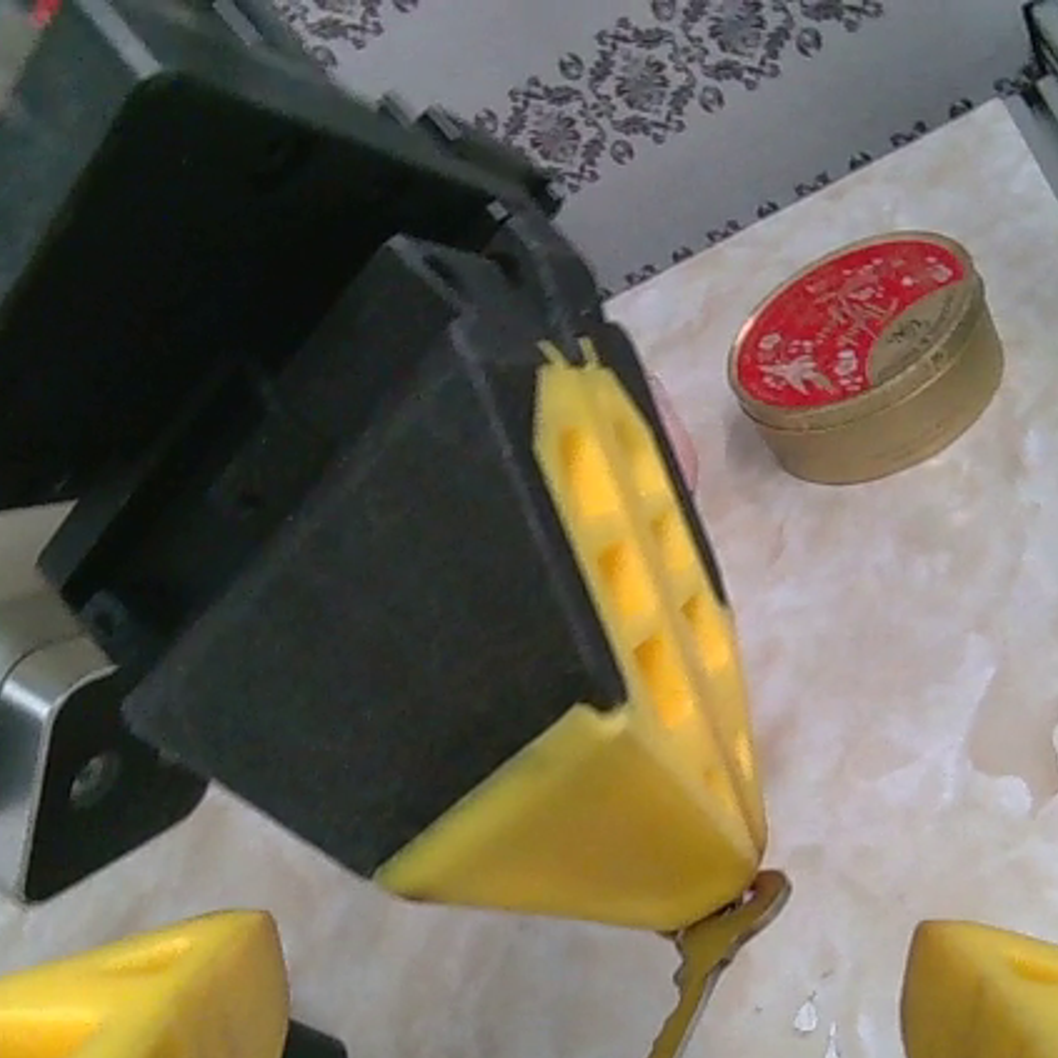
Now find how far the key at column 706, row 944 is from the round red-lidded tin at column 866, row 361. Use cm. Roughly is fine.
The key at column 706, row 944 lies at a distance from the round red-lidded tin at column 866, row 361 of about 28 centimeters.
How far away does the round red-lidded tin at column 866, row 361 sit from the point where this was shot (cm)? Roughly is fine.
The round red-lidded tin at column 866, row 361 is at a depth of 35 centimeters.
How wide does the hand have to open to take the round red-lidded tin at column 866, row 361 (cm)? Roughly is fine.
The true width of the round red-lidded tin at column 866, row 361 is 9 centimeters.
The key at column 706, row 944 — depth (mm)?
The distance from the camera to the key at column 706, row 944 is 116 millimeters.
